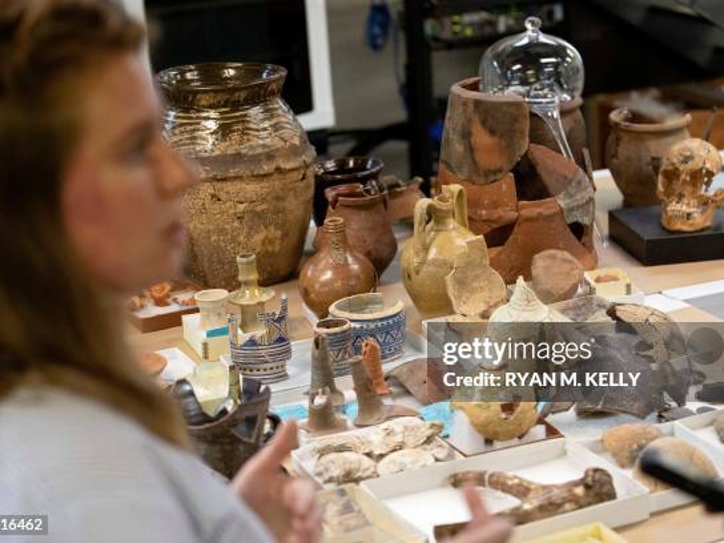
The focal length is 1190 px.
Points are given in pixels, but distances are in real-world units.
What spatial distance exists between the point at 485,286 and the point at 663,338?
37cm

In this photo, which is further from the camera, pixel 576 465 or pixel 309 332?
pixel 309 332

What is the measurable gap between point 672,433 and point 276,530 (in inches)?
35.5

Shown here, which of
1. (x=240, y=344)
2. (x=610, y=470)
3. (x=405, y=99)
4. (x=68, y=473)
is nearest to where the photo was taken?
(x=68, y=473)

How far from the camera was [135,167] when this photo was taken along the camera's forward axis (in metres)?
0.96

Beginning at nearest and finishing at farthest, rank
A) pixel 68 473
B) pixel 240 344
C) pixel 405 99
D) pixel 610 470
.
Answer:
pixel 68 473 < pixel 610 470 < pixel 240 344 < pixel 405 99

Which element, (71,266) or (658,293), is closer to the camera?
(71,266)

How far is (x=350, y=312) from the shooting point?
2.29 m

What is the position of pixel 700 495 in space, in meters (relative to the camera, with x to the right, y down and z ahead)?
(0.32, 0.21, 1.12)

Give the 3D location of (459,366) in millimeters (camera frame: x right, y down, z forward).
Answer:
(163, 158, 1985)

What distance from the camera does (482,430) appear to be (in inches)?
72.1

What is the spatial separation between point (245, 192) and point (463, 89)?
21.0 inches

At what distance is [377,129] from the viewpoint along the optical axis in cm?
561

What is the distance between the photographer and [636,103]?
5.44 meters

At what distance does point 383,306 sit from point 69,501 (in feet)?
4.77

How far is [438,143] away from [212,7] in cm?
120

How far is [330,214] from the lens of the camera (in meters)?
2.60

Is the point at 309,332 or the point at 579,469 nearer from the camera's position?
the point at 579,469

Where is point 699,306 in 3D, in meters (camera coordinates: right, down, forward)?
(0.68, 0.07, 2.40)

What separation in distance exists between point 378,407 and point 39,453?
1.13 metres

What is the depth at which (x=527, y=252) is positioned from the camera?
2.55 metres

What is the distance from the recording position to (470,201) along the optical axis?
2607 millimetres

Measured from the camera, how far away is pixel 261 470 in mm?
1169
